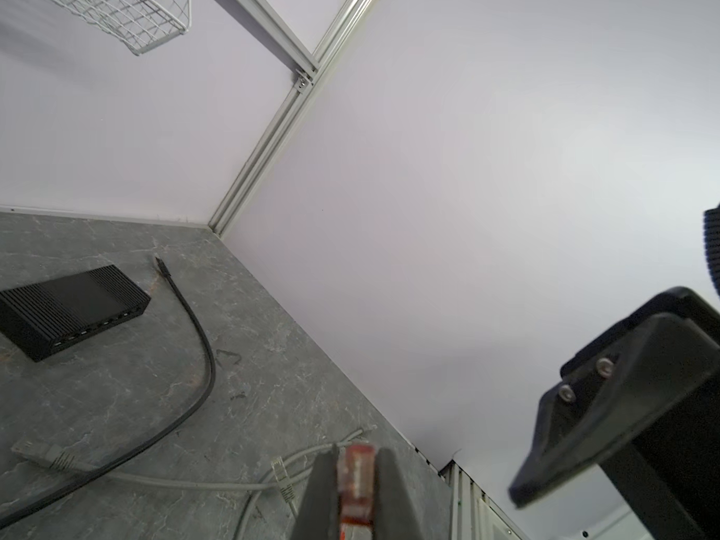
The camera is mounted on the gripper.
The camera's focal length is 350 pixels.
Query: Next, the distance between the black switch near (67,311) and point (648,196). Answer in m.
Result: 0.867
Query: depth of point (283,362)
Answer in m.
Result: 0.591
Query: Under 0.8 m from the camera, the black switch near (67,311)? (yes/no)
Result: yes
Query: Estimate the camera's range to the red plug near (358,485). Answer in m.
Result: 0.080
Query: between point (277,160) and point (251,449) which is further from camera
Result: point (277,160)
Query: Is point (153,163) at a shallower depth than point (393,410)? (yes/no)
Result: yes
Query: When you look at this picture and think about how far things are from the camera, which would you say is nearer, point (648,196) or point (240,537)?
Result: point (240,537)
